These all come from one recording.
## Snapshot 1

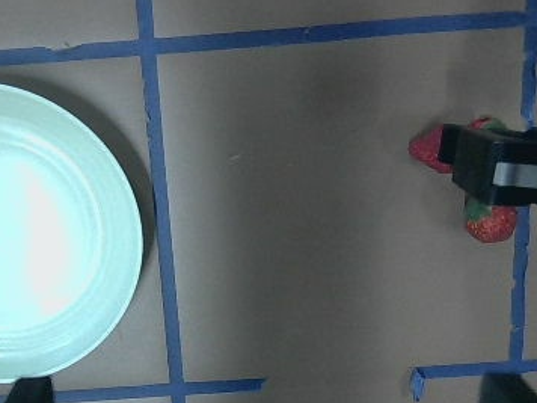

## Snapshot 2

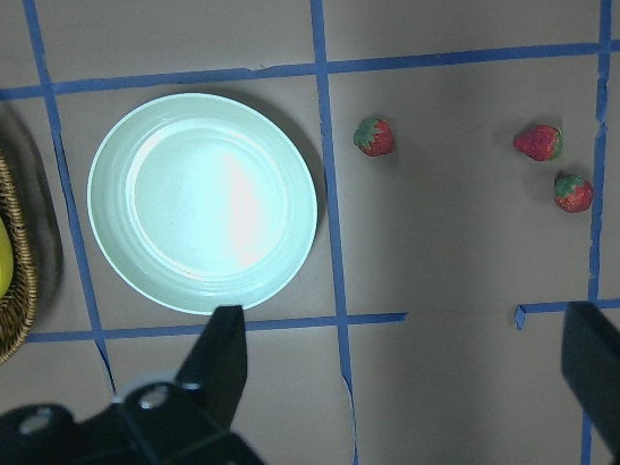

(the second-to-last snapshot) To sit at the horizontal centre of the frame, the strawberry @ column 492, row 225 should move left.
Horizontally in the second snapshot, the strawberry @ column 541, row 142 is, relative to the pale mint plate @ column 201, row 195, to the right.
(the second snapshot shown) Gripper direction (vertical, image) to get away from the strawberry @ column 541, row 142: down.
